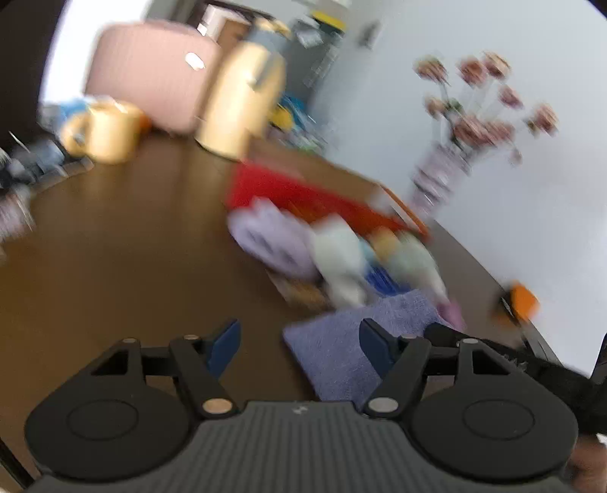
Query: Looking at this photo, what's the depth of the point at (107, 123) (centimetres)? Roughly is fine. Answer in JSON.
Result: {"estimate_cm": 31}
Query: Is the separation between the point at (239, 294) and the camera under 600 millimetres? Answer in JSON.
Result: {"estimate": true}
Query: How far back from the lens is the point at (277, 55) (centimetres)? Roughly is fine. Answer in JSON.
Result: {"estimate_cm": 44}
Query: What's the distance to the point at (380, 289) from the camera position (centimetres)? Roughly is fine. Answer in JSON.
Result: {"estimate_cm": 31}
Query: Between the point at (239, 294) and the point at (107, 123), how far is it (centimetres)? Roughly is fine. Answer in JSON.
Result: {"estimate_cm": 33}
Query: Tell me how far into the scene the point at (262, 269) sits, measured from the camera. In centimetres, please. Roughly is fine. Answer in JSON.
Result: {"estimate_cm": 30}
